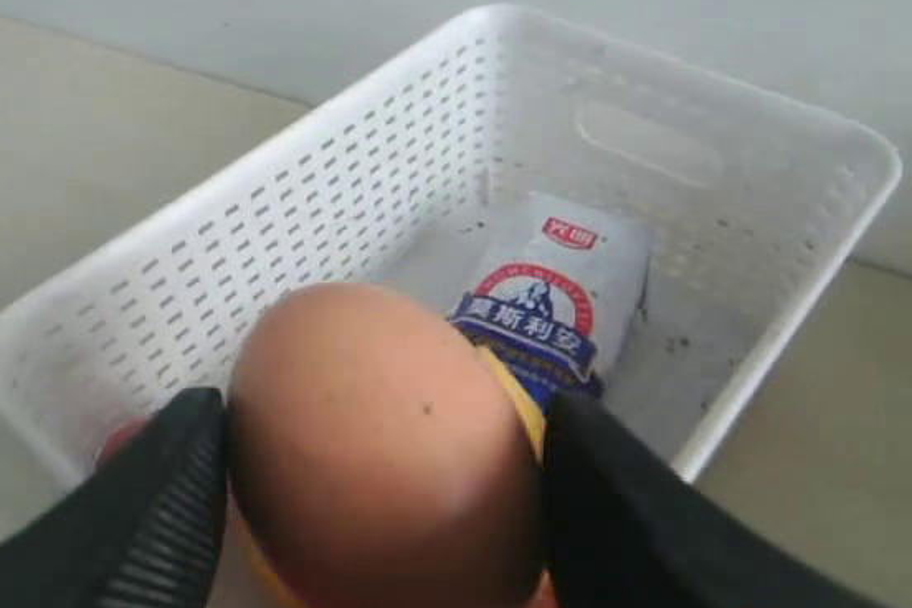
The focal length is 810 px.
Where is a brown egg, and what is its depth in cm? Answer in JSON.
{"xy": [385, 471], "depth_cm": 9.8}
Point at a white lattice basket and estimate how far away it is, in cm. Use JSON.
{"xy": [759, 189], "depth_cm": 25.7}
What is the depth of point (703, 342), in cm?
28.4
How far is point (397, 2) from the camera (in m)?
0.34
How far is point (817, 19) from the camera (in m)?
0.26
